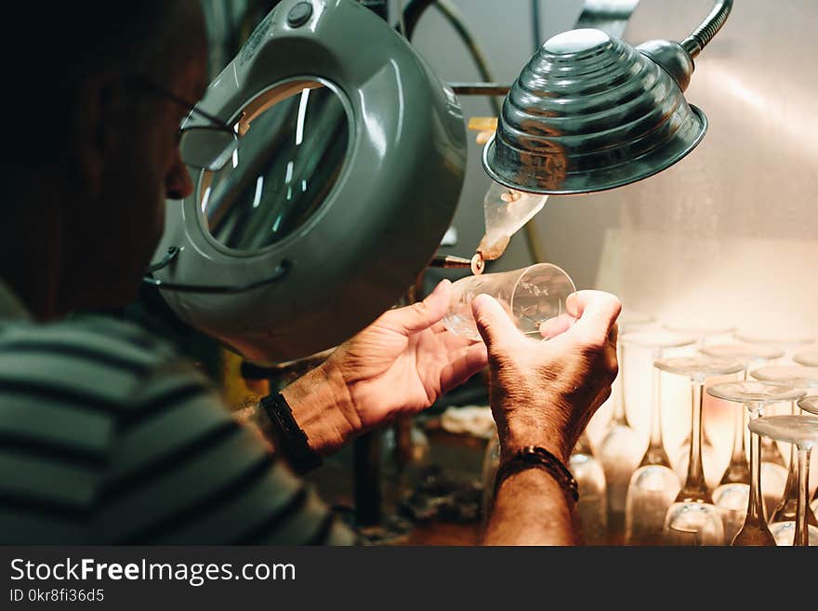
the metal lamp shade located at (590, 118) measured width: 0.172 m
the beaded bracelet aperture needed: 0.065 m
